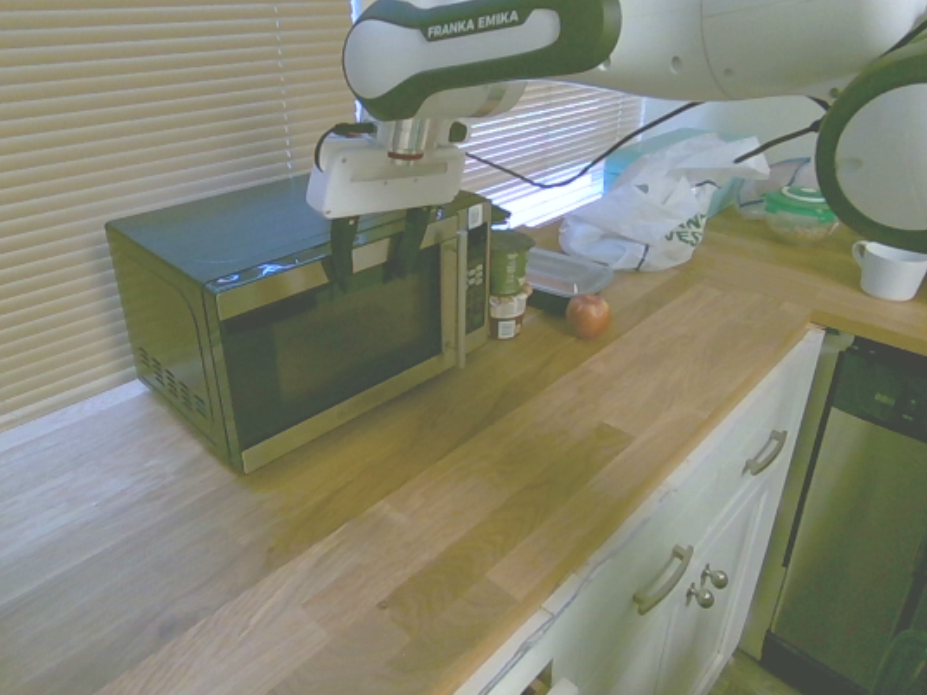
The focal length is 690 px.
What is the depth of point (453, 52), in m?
0.520
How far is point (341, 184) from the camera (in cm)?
70.6
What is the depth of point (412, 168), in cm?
76.8
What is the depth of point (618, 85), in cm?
48.5
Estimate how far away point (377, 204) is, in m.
0.753
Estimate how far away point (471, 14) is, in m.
0.505
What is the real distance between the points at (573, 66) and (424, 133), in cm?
26.5
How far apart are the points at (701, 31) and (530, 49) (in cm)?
11.1
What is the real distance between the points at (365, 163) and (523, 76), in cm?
25.5
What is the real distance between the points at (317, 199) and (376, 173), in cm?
7.2
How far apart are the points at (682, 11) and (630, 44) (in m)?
0.036
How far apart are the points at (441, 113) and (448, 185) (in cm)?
20.8
